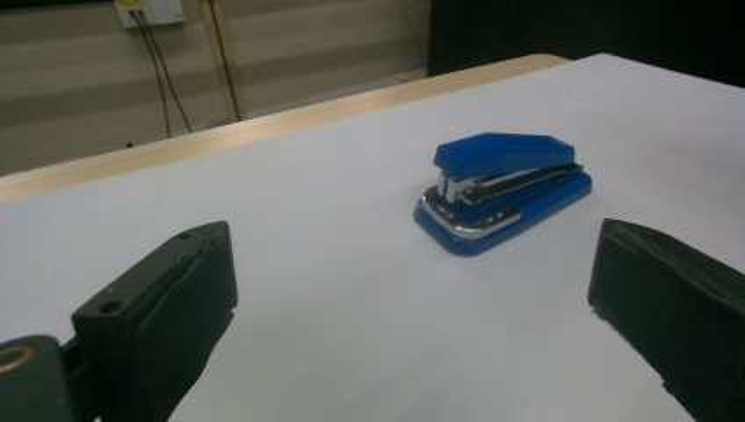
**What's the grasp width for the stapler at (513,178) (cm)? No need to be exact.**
approx. 7 cm

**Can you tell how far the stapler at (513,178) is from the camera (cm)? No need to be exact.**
approx. 25 cm

